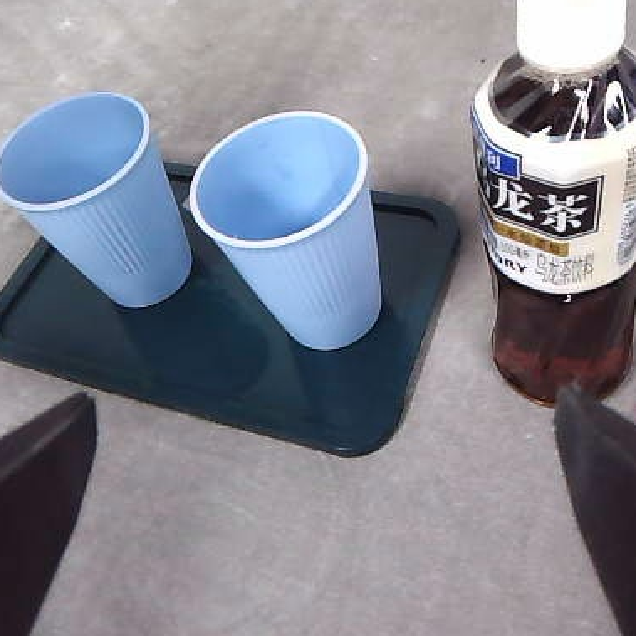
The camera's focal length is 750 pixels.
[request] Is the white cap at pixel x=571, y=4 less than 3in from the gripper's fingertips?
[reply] Nope
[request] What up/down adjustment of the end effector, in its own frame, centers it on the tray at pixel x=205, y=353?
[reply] 5.5in down
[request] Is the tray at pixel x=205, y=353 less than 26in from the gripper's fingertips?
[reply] Yep
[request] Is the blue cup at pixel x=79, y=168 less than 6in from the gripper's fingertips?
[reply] Nope
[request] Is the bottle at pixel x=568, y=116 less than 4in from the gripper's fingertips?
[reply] Nope
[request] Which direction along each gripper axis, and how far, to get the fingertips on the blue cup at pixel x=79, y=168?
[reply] 5.4in to the left, 1.9in down, 11.9in forward
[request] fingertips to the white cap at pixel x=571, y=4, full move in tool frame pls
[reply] 2.8in to the right, 2.1in up, 4.9in forward
